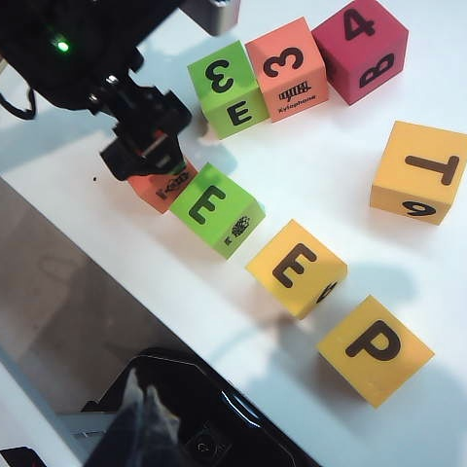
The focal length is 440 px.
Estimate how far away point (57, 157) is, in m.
0.474
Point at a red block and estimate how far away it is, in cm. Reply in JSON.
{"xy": [361, 41], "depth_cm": 33.3}
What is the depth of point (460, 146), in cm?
29.1
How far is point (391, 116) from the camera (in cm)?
36.2
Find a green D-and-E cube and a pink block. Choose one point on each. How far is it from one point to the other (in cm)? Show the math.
Green D-and-E cube: at (214, 206), depth ≈ 34.1 cm
Pink block: at (286, 58), depth ≈ 35.1 cm
Difference in the image plane ≈ 13.0 cm
Depth difference = 35.1 - 34.1 = 1.0 cm
Total distance = √(difference in the image plane² + depth difference²) = √(13.0² + 1.0²) = 13.0 cm
